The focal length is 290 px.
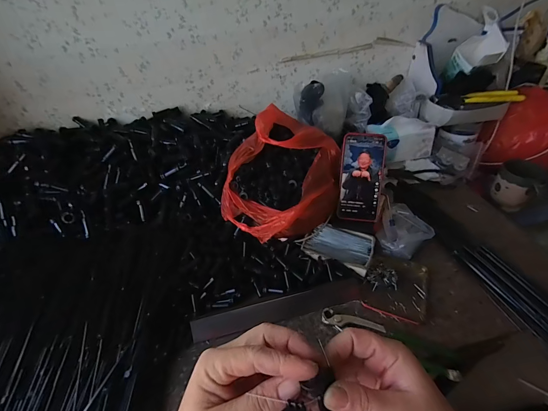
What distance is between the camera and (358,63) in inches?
31.87

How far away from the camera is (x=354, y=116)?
777 mm

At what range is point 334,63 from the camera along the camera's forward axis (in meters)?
0.788

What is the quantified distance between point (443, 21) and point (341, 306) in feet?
2.666

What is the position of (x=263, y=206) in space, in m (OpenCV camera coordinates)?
(-0.020, 0.002, 0.549)

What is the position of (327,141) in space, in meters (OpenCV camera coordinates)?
(0.105, -0.127, 0.572)

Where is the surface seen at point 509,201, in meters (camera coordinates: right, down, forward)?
(0.571, -0.011, 0.701)

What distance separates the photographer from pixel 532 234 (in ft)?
2.466

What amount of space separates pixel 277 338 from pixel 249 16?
0.704 meters

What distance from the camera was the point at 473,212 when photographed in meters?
0.653

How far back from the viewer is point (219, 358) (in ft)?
0.656

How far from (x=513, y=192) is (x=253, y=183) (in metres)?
0.618

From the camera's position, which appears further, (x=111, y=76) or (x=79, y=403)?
(x=111, y=76)

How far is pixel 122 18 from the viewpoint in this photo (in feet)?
2.007

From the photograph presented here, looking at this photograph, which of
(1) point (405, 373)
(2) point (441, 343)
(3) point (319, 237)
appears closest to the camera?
(1) point (405, 373)

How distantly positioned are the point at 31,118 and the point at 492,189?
1150 mm

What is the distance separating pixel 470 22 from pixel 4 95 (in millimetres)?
1194

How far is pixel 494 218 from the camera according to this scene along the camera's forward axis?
62.1cm

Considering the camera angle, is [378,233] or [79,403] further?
[378,233]

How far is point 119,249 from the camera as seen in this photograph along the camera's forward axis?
521 mm

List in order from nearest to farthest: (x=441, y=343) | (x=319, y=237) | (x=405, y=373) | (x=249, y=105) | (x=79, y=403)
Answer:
(x=405, y=373)
(x=79, y=403)
(x=441, y=343)
(x=319, y=237)
(x=249, y=105)

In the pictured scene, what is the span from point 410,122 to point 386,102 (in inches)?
4.96

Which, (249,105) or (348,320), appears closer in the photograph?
(348,320)
